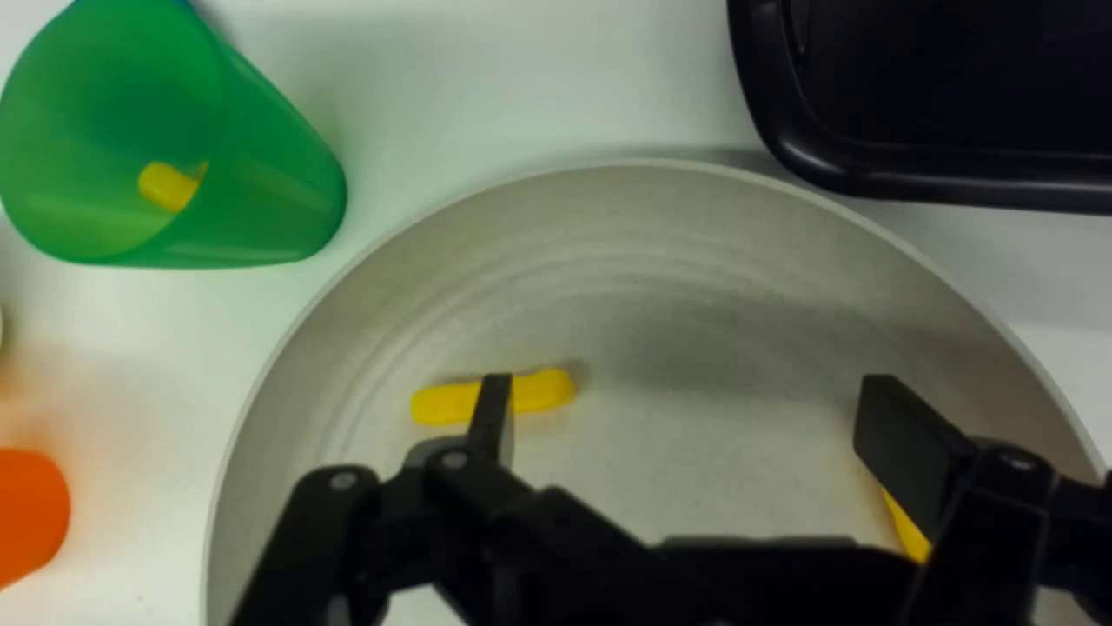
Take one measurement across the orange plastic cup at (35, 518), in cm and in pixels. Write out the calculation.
Real size ≈ 4.6 cm
Edge pixels: (35, 452), (35, 569)
Apparent size = 569 − 452 = 117 px
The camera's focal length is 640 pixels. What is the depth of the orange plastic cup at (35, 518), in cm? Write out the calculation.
Distance from the camera = focal length × real size ÷ apparent size = 640 × 4.6 ÷ 117 = 25.2 cm
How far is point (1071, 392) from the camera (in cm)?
18.4
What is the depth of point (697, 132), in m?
0.216
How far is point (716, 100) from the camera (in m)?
0.215
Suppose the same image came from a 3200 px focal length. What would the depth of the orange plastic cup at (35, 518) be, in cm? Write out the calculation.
Distance from the camera = focal length × real size ÷ apparent size = 3200 × 4.6 ÷ 117 = 125.8 cm
